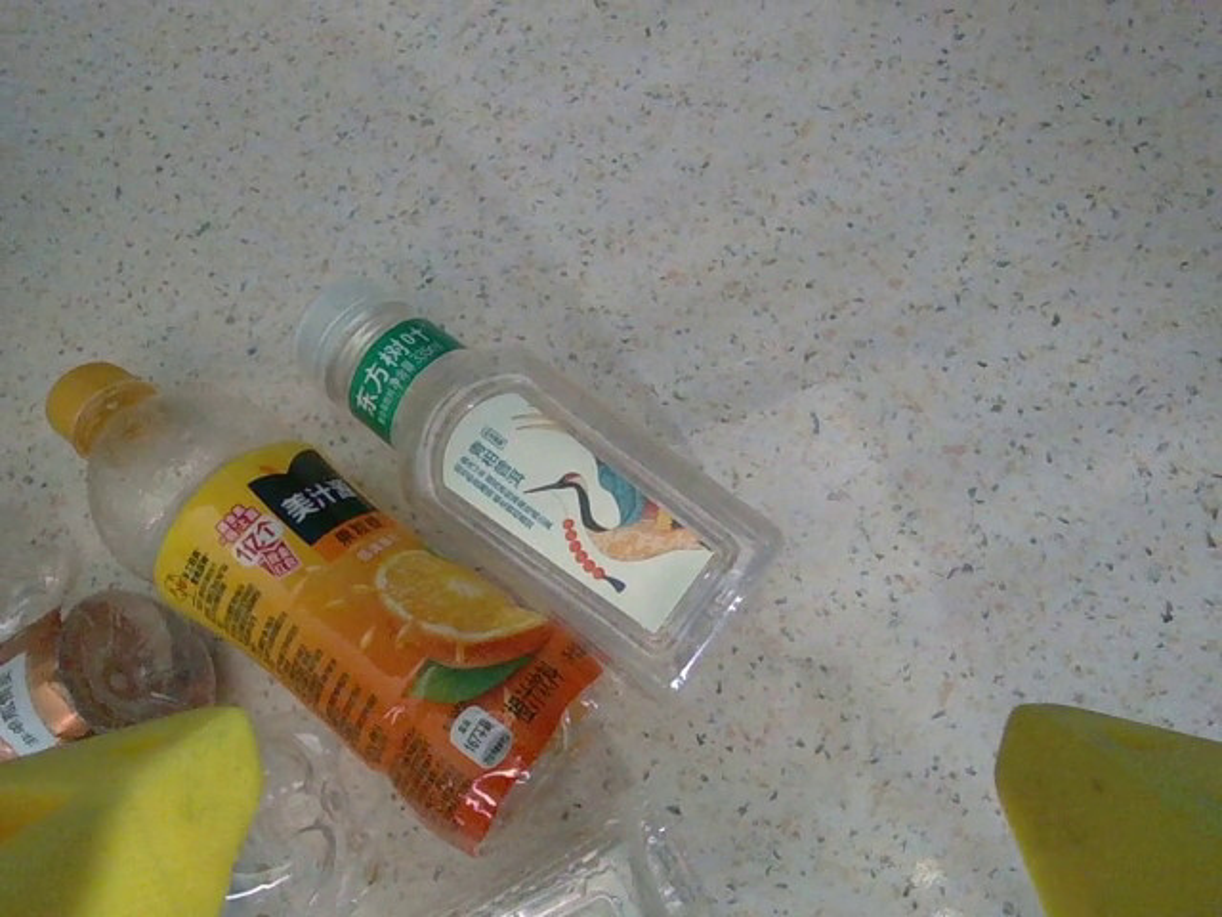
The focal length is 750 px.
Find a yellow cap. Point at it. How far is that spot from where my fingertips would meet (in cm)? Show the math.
Where the fingertips would meet: at (624, 743), depth ≈ 9.3 cm
Yellow cap: at (96, 390), depth ≈ 24.1 cm
Ahead = object depth - fingertip depth = 24.1 - 9.3 = 14.8 cm
Right of the fingertips ≈ -17.0 cm
Down from the fingertips ≈ -5.9 cm
Total distance = sqrt(ahead^2 + right^2 + down^2) = sqrt(14.8^2 + (-17.0)^2 + (-5.9)^2) = 23.3 cm
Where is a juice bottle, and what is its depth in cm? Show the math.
Pixel: (443, 682)
Edge pixels: (243, 648), (356, 492)
Apparent span = sqrt((356 - 243)^2 + (648 - 492)^2) = 193 px
Real span ≈ 5.3 cm
Distance from the camera = focal length * real span / apparent span = 750 * 5.3 / 193 = 20.6 cm
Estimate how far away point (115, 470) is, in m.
0.22
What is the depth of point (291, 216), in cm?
29.8
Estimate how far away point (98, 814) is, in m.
0.07
